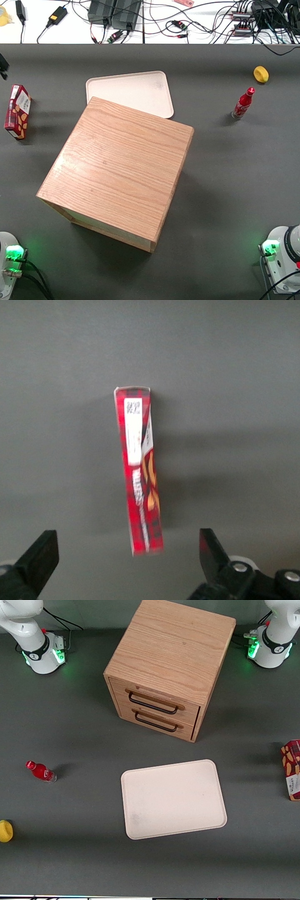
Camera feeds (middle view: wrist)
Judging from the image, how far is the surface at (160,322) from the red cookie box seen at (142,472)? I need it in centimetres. 21.5 cm
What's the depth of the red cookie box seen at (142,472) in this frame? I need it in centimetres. 29.6 cm
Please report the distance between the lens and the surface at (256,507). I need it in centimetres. 41.6 cm
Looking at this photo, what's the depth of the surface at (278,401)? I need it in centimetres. 37.5 cm
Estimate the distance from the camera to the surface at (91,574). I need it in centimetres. 44.0 cm
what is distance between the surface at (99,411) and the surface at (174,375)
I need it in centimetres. 12.6 cm
